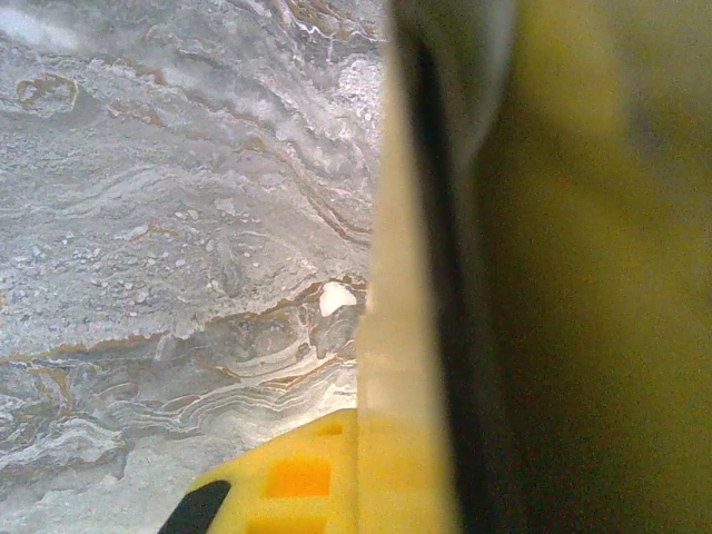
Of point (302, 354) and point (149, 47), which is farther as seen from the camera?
point (302, 354)

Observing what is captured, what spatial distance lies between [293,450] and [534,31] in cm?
18.2

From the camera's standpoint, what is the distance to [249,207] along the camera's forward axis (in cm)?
22.0

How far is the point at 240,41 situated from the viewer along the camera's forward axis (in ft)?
0.695

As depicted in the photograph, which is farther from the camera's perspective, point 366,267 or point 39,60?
point 366,267

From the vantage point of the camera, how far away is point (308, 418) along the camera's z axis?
0.242m

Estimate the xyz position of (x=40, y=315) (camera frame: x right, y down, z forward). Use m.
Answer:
(-0.139, 0.021, 0.187)

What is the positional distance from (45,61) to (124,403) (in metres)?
0.153

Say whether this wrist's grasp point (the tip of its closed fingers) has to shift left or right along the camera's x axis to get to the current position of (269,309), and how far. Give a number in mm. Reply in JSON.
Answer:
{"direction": "left", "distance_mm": 49}

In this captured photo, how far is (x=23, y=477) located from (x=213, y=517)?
0.638 feet

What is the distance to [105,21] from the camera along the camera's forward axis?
188 millimetres

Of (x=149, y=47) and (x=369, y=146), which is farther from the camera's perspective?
(x=369, y=146)

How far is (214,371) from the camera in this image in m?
0.219

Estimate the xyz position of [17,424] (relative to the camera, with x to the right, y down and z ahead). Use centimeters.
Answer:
(-14.9, 6.8, 18.6)

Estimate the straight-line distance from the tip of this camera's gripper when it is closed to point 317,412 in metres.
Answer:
0.160

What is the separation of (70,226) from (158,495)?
0.135 metres

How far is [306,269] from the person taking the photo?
0.235 m

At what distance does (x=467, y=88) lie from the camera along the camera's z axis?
0.172 metres

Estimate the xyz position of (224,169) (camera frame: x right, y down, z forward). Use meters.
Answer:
(-0.067, -0.048, 0.214)

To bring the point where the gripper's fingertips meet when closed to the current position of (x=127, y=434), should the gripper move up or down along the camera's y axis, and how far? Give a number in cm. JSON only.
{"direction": "down", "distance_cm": 4.4}

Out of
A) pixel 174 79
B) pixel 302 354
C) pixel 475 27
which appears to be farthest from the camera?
pixel 302 354

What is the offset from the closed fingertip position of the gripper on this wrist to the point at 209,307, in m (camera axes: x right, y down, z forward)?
(-0.076, -0.015, 0.123)

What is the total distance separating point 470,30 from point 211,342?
184 millimetres

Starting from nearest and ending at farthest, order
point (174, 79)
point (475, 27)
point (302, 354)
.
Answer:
1. point (475, 27)
2. point (174, 79)
3. point (302, 354)

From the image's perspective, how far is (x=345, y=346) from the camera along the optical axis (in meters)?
0.248

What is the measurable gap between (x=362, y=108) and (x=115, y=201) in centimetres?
13.4

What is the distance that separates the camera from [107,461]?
0.202 m
